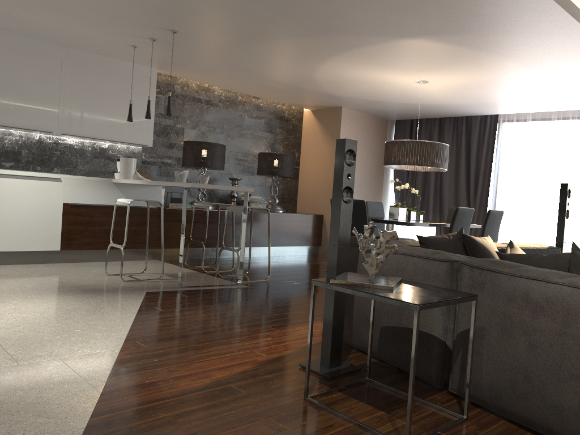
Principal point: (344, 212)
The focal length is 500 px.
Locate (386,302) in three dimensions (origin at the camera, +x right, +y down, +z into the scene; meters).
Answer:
(0.17, 0.36, 1.99)

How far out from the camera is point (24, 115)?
18.2ft

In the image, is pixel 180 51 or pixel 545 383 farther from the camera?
pixel 180 51

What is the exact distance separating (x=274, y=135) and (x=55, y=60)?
3.51 meters

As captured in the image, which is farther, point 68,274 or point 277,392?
point 68,274

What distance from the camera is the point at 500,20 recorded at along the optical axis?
407 centimetres

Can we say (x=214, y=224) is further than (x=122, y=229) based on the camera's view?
Yes

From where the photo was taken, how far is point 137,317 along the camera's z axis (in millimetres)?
3547

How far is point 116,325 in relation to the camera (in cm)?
330

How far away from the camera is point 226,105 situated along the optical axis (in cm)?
777

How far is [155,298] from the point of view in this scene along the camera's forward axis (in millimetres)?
4207

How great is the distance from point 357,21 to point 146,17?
1.97m

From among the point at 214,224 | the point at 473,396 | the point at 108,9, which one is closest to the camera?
the point at 473,396

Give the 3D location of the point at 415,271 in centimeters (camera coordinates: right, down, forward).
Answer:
(38, 32, 270)

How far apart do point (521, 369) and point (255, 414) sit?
1.14m

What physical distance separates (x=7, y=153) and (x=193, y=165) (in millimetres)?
2139

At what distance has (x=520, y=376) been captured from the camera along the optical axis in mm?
2106

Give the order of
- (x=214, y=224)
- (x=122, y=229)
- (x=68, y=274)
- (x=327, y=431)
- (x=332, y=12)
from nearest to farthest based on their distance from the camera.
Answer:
(x=327, y=431) < (x=332, y=12) < (x=68, y=274) < (x=122, y=229) < (x=214, y=224)

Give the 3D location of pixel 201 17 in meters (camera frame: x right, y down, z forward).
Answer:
(-1.30, -1.77, 4.53)

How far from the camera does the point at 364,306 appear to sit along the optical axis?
2.97m

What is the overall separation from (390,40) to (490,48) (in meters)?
0.97

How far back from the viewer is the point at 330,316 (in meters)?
2.71

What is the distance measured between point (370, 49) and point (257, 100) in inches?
139
